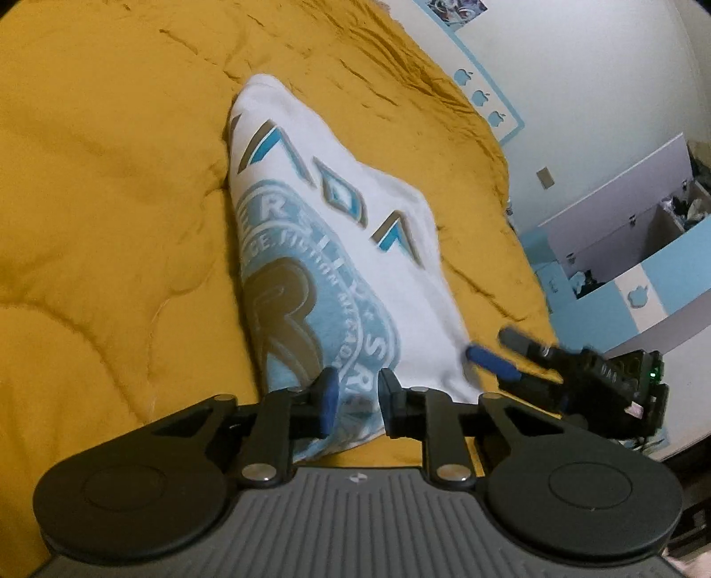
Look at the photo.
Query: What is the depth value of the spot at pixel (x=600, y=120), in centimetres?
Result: 156 cm
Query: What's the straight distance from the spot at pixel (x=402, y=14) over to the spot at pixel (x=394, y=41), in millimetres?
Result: 397 mm
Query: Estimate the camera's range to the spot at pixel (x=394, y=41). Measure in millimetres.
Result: 1226 mm
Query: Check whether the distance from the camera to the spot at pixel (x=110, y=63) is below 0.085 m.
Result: no
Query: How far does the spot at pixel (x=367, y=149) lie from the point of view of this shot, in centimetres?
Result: 45 cm
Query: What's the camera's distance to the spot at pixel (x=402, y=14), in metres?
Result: 1.35 m
